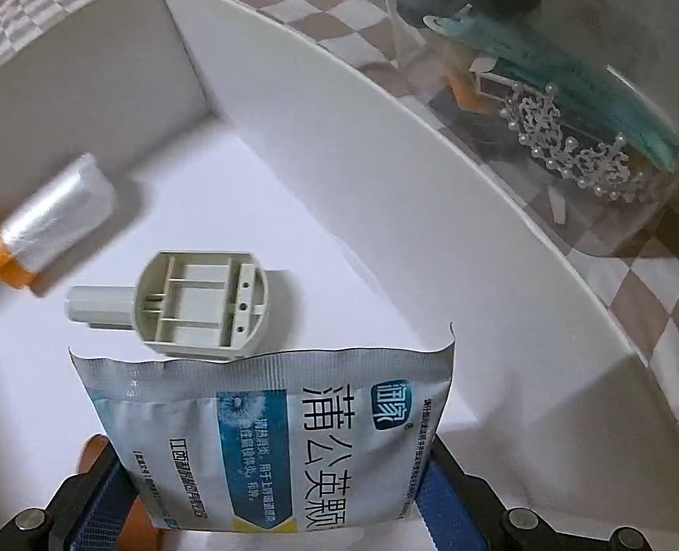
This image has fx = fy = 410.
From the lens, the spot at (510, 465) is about 0.15 m away.
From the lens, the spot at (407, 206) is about 0.12 m away.
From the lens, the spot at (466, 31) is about 0.18 m away.
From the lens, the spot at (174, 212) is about 0.21 m away.
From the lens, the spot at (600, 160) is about 0.16 m away.
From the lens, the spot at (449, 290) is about 0.12 m away.
